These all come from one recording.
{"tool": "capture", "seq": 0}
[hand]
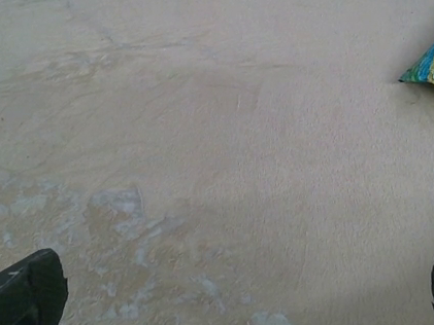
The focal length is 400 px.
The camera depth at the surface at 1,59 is 23.6 centimetres.
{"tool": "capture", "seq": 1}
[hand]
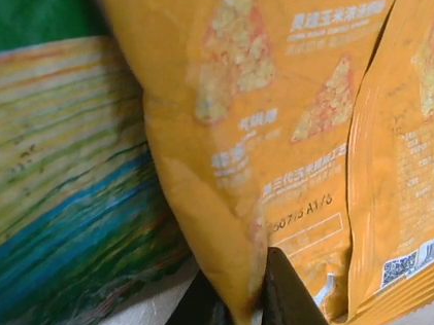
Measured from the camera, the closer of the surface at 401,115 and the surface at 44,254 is the surface at 44,254.
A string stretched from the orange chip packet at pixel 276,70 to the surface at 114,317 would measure 6.6 centimetres.
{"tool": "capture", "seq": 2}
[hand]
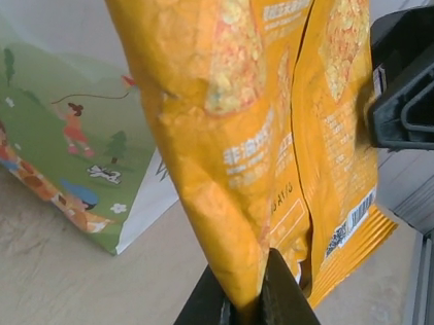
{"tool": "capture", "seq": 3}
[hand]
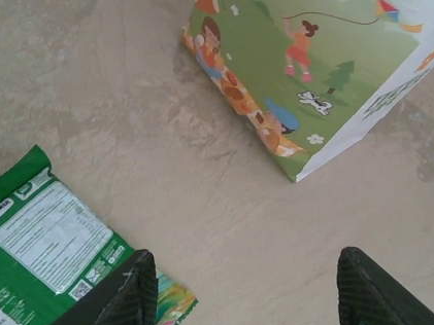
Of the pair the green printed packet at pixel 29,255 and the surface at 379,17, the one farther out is the green printed packet at pixel 29,255.
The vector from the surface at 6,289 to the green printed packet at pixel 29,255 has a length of 2.2 centimetres.
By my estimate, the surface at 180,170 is 37.2 centimetres from the camera.
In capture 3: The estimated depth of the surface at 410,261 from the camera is 39.1 centimetres.
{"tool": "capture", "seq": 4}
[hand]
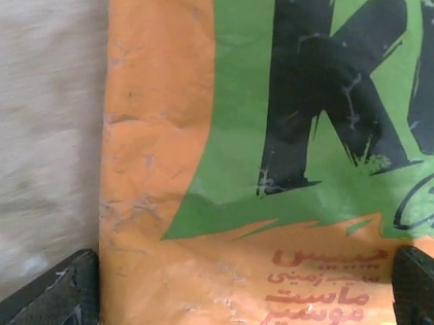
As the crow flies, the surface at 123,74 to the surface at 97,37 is 1.9 centimetres.
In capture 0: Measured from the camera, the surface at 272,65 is 22.0 centimetres away.
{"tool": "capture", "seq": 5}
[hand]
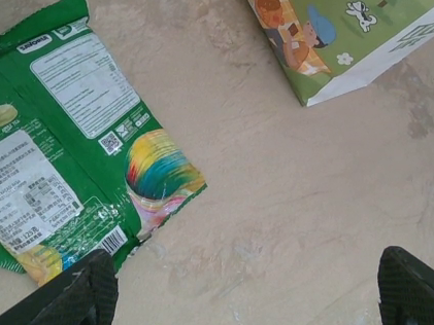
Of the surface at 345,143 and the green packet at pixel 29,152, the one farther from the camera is the surface at 345,143.
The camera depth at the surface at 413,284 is 7.6 centimetres.
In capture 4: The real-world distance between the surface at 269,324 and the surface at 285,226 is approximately 2.6 centimetres.
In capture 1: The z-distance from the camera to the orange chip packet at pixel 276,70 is 7.1 centimetres.
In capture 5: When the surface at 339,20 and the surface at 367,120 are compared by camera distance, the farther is the surface at 367,120.
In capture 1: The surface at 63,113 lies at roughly 6.9 centimetres from the camera.
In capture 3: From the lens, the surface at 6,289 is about 26.2 centimetres away.
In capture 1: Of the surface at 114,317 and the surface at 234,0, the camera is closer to the surface at 234,0.
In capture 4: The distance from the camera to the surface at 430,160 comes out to 7.9 centimetres.
